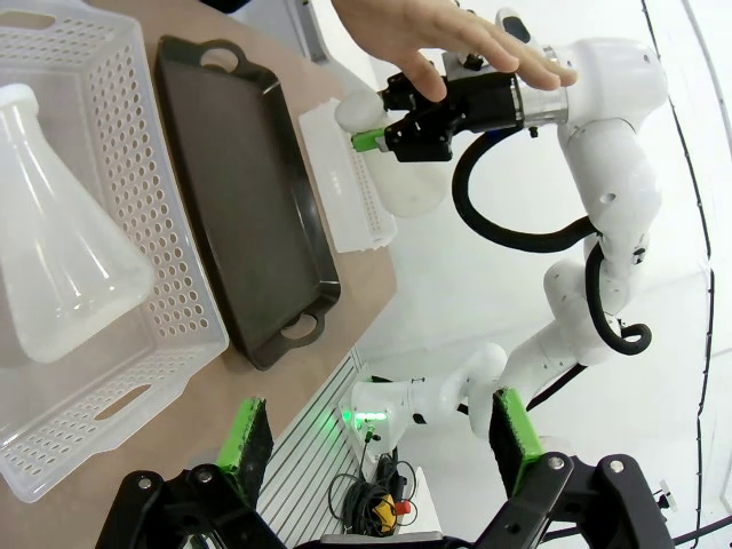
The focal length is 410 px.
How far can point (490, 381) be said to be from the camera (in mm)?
917

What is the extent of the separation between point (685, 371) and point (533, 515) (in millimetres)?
1982

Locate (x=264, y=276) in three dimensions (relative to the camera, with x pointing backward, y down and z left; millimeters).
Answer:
(-516, -5, 128)

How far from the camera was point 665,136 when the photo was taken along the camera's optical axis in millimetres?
1274

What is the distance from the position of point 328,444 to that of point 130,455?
0.68 meters

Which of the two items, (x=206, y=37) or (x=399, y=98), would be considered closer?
(x=399, y=98)

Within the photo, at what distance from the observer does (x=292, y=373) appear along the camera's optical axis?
0.53 metres

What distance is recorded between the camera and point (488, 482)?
5.898 ft

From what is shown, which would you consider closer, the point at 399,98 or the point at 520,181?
the point at 399,98

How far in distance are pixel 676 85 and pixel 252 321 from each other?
1776 millimetres

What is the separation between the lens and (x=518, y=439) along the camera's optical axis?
10.4cm

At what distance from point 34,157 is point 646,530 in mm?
320

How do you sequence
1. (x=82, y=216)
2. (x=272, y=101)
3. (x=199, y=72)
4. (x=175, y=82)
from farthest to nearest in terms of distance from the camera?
1. (x=272, y=101)
2. (x=199, y=72)
3. (x=175, y=82)
4. (x=82, y=216)

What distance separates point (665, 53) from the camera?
117.4 centimetres

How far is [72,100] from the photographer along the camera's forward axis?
270 mm

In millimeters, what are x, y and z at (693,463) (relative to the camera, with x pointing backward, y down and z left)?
(-1477, 940, -1677)

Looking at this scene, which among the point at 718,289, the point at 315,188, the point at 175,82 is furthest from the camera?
the point at 718,289

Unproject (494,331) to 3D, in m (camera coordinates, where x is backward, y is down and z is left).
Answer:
(-1.763, 0.227, -0.571)

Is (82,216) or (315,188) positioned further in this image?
(315,188)

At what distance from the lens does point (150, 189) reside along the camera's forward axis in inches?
11.44

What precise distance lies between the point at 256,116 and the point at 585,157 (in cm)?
45.5

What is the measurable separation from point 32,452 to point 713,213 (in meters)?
2.00

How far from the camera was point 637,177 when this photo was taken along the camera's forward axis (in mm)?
342
